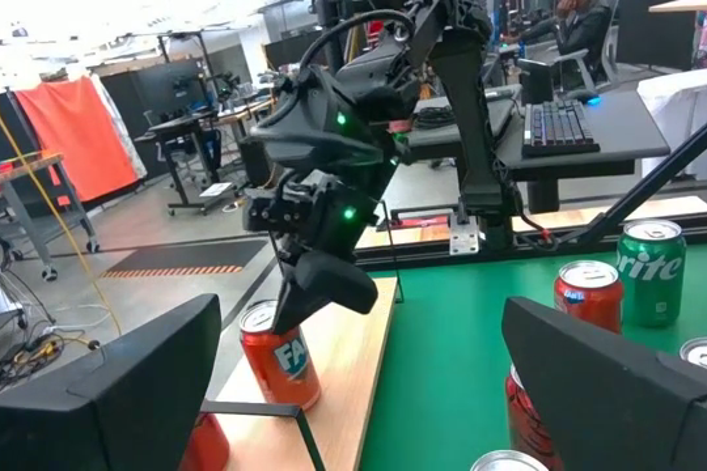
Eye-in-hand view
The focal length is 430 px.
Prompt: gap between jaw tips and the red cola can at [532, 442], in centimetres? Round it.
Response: roughly 33 centimetres

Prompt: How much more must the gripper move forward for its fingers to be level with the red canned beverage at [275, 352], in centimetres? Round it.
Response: Still 28 centimetres.

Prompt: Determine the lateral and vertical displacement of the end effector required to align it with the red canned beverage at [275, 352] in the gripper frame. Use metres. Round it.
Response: Go 0.06 metres left and 0.21 metres down.

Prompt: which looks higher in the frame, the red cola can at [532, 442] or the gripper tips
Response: The gripper tips are higher in the frame.

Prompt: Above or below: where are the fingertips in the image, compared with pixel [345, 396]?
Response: In the image, the fingertips are above pixel [345, 396].

